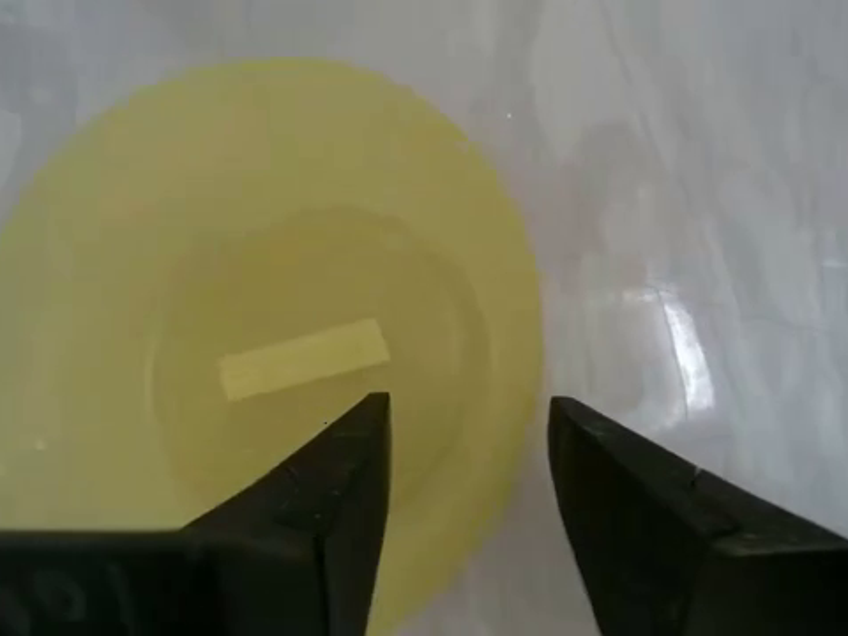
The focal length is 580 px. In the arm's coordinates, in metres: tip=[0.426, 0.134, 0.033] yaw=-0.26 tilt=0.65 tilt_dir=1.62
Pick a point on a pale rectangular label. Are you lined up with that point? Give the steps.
Pale rectangular label: pixel (304, 359)
Going straight down, the gripper lands at: (494, 429)
Error right in the picture ≈ -0.050 m
Error up in the picture ≈ 0.019 m
Picture right, in the arm's axes = (cos(yaw), sin(yaw)) = (cos(-0.26), sin(-0.26)) = (0.966, -0.257)
Picture up, in the arm's axes = (-sin(yaw), cos(yaw)) = (0.257, 0.966)
Move = error right × picture right + error up × picture up = -0.050 × (0.966, -0.257) + 0.019 × (0.257, 0.966) = (-0.043, 0.031) m
Target = tip + move = (0.426, 0.134) + (-0.043, 0.031) = (0.383, 0.165) m
Distance to move = √((-0.043)² + 0.031²) = 0.053 m
Lined up (within 0.02 m)? 0.053 ≥ 0.02, so no
